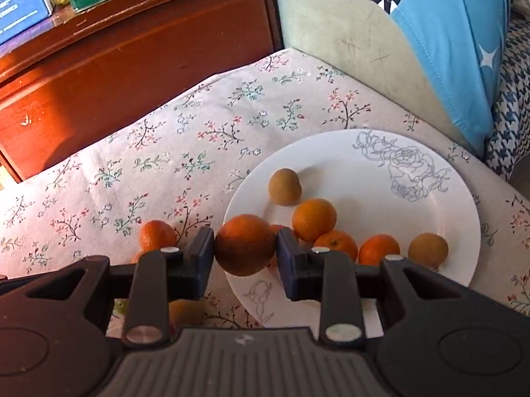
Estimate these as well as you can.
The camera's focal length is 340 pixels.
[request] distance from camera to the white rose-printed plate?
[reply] 10.7 inches
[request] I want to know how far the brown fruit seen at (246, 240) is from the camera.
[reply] 5.3 inches
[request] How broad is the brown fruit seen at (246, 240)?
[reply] 1.1 inches
